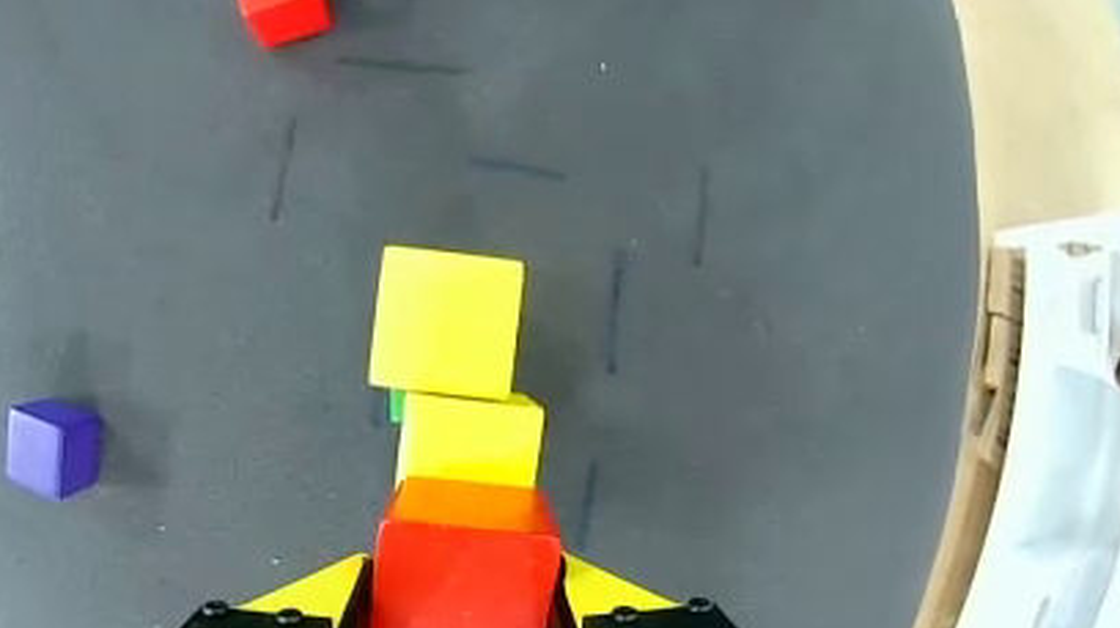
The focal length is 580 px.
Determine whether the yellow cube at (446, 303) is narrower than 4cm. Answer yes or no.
yes

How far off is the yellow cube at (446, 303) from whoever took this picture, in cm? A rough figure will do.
~12cm

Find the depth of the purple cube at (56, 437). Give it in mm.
~171mm

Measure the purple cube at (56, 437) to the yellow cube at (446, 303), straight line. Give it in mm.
~163mm

